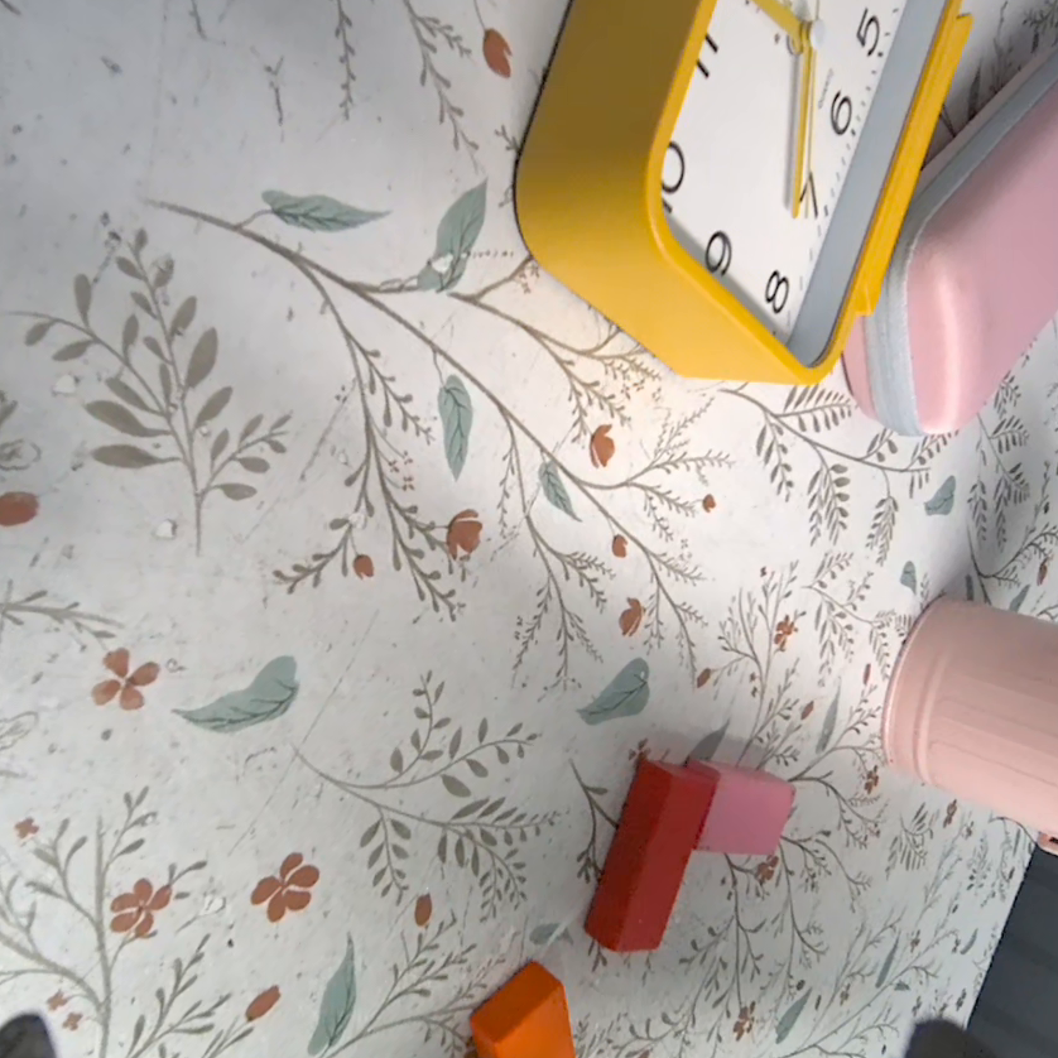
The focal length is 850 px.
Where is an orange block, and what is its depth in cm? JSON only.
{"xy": [525, 1020], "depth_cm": 26.2}
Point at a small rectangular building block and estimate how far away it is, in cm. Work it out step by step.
Pixel: (668, 799)
Opposite edges: (616, 950), (681, 765)
Size in the image = sqrt((681 - 616)**2 + (950 - 765)**2) = 196 px
True size ~ 6.2 cm
Distance = focal length * true size / size in the image = 850 * 6.2 / 196 = 26.9 cm
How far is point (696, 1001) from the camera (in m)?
0.358
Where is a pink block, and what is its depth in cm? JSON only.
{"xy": [753, 799], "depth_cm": 31.6}
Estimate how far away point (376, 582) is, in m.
0.205
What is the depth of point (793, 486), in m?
0.314
